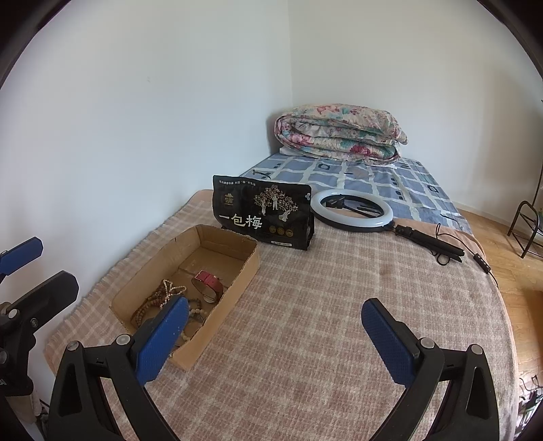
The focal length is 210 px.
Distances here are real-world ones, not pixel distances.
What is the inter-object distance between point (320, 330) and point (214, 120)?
0.760 meters

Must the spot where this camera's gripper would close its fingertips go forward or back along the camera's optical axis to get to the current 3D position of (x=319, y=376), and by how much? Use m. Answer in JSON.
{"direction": "forward", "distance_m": 0.103}

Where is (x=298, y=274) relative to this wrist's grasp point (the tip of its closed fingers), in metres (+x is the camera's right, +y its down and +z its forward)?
(0.047, 0.039, 0.265)

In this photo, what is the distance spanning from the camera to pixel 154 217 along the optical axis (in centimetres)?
54.2

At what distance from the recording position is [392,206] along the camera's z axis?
25.21 inches

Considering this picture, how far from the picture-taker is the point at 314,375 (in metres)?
0.235

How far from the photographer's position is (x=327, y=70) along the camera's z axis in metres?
1.138

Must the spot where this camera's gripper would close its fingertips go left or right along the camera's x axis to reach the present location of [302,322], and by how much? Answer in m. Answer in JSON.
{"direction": "right", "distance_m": 0.046}

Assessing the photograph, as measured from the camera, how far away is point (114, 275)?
38.4cm

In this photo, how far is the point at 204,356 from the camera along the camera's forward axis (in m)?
0.262

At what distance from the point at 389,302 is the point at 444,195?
0.819 m

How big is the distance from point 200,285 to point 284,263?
177 millimetres

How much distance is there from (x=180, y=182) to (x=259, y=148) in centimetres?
59.3

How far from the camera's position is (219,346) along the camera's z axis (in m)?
0.278

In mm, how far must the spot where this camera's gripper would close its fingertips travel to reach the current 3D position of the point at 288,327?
204

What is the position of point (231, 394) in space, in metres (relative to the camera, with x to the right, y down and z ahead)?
(-0.055, 0.212, 0.216)

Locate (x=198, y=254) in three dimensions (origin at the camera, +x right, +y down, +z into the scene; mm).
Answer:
(-164, 43, 438)

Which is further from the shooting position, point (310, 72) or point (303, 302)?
point (310, 72)

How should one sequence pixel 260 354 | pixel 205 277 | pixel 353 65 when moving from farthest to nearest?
pixel 353 65
pixel 205 277
pixel 260 354

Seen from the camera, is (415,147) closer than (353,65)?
No

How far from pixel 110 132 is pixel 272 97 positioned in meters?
1.015

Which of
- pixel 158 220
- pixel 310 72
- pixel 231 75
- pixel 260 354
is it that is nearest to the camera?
pixel 260 354

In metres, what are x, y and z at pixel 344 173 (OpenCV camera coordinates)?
(0.328, -0.282, 0.892)

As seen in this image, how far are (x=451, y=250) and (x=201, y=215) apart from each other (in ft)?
2.304

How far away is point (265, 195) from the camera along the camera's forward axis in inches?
16.80

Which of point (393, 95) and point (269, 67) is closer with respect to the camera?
point (269, 67)

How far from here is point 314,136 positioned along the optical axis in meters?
1.054
